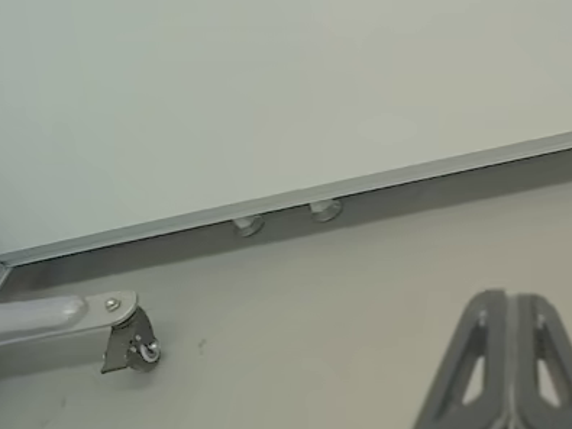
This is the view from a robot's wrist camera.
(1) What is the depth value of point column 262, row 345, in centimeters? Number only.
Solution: 76.1
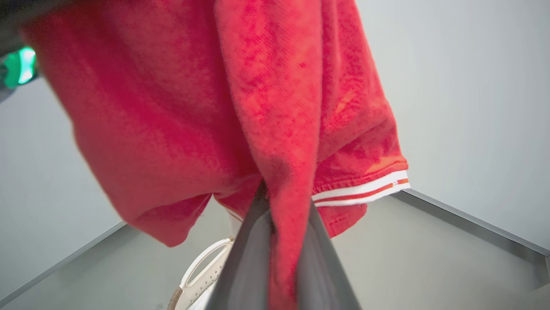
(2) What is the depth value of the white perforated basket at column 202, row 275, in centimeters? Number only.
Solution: 40.9
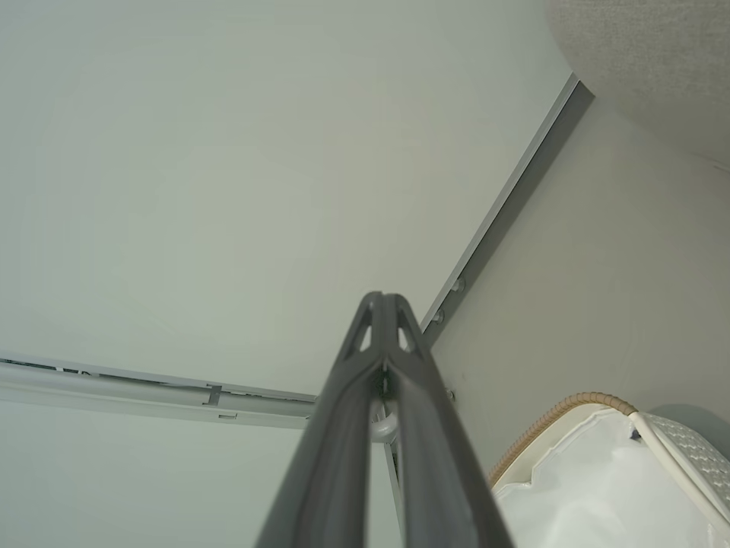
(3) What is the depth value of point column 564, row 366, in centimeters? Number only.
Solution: 56.7
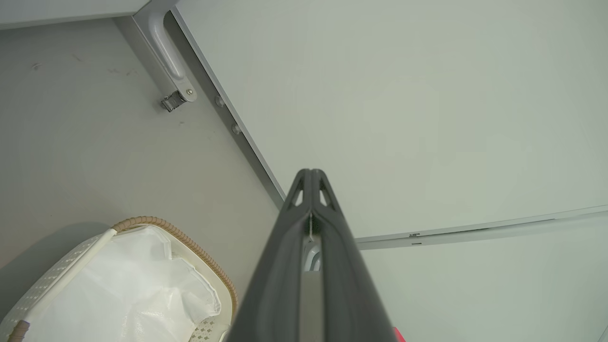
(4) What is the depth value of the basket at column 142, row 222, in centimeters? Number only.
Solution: 32.9
